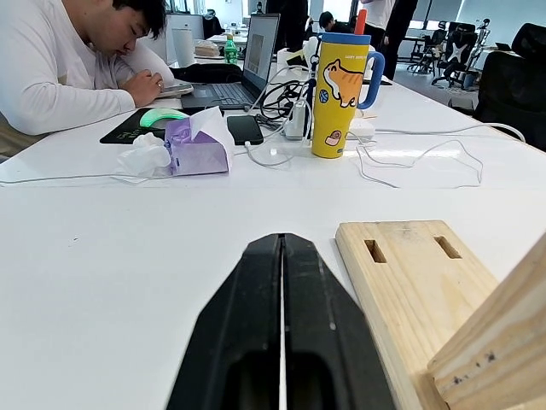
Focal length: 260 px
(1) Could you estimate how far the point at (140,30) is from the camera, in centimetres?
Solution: 78.9 centimetres
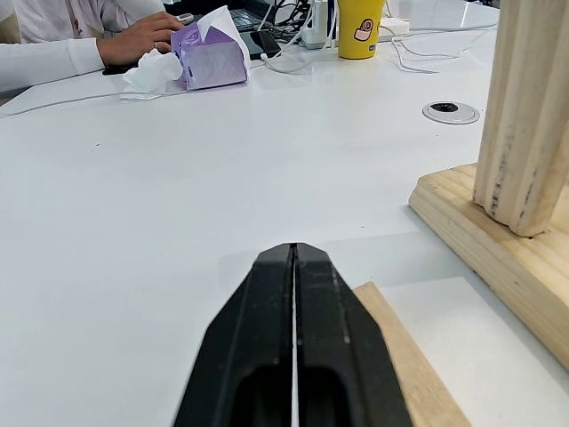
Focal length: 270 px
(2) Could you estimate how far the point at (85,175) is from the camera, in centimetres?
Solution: 26.1 centimetres
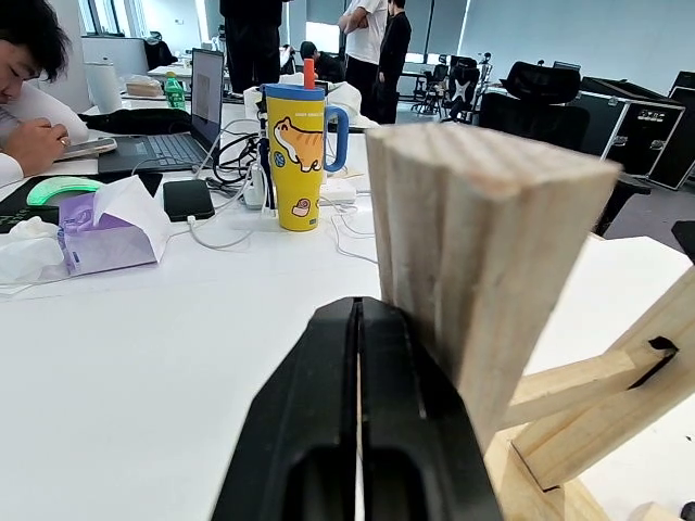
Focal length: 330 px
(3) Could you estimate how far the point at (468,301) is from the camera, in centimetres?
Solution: 6.4 centimetres
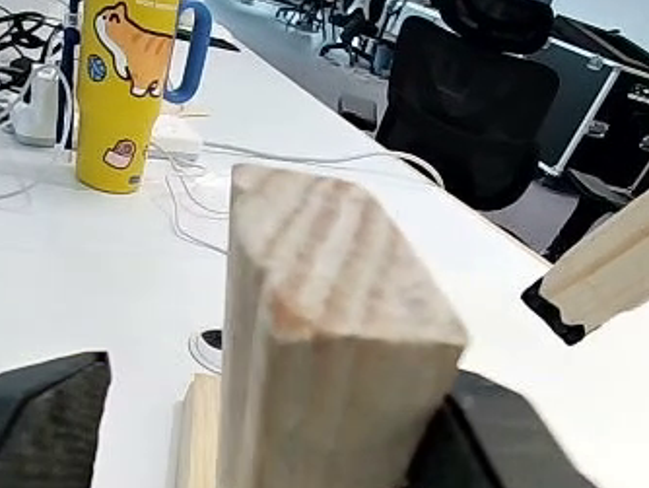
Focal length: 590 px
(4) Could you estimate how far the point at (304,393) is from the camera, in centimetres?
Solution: 7.1 centimetres
